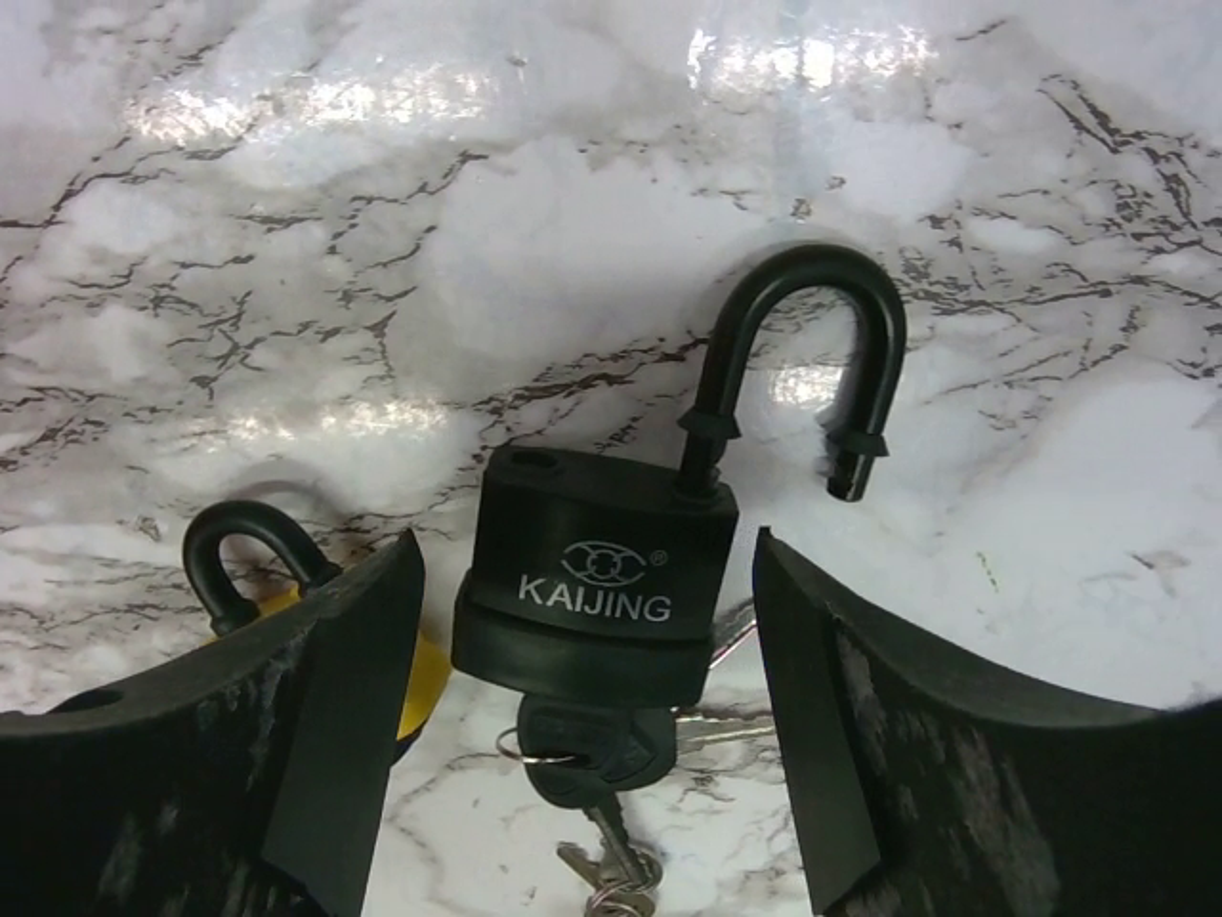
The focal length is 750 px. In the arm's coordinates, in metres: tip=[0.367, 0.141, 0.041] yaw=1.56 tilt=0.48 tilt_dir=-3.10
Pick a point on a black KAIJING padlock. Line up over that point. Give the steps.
Black KAIJING padlock: at (587, 597)
Where the gripper would land: (585, 560)
Gap right in the image ≈ 0.000 m
Gap up in the image ≈ -0.008 m
Image right, in the arm's axes = (cos(yaw), sin(yaw)) = (cos(1.56), sin(1.56)) = (0.011, 1.000)
Image up, in the arm's axes = (-sin(yaw), cos(yaw)) = (-1.000, 0.011)
Move = gap right * image right + gap up * image up = 0.000 * (0.011, 1.000) + (-0.008) * (-1.000, 0.011) = (0.008, 0.000) m
New position = tip + move = (0.367, 0.141) + (0.008, 0.000) = (0.375, 0.141) m
Length of the move = sqrt(0.008^2 + 0.000^2) = 0.008 m
Lined up before the move (within 0.02 m)? 0.008 < 0.02, so yes
